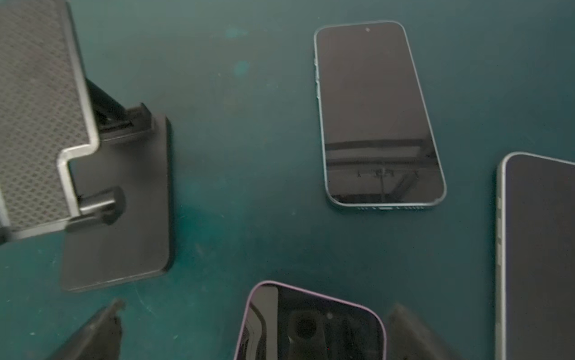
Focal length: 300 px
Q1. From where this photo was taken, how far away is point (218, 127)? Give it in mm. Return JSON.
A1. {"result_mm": 228}

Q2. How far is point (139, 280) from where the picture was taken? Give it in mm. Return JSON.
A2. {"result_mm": 185}

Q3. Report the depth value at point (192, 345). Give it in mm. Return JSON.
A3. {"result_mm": 172}

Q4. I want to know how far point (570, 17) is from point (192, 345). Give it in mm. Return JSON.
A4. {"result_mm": 358}

